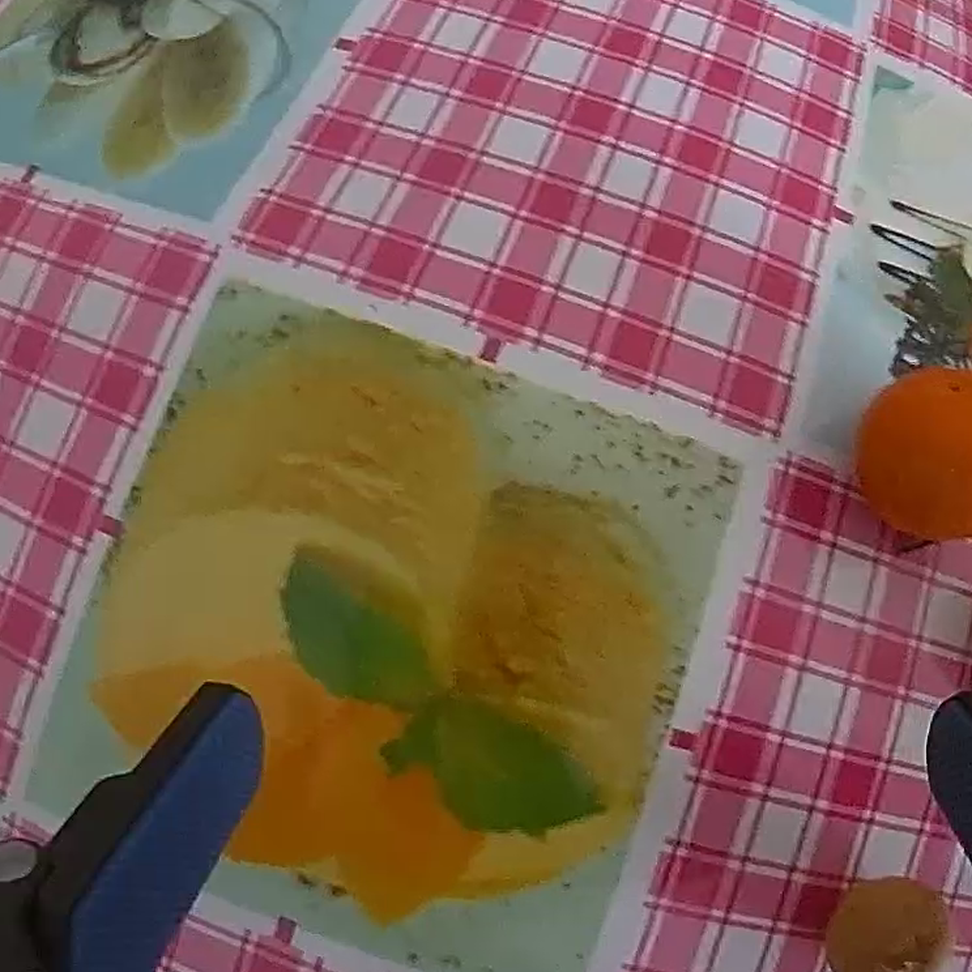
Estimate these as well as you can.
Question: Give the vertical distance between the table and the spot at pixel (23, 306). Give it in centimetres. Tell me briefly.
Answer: Its height is 0.0 cm.

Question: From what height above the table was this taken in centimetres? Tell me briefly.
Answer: It's 14.7 cm up.

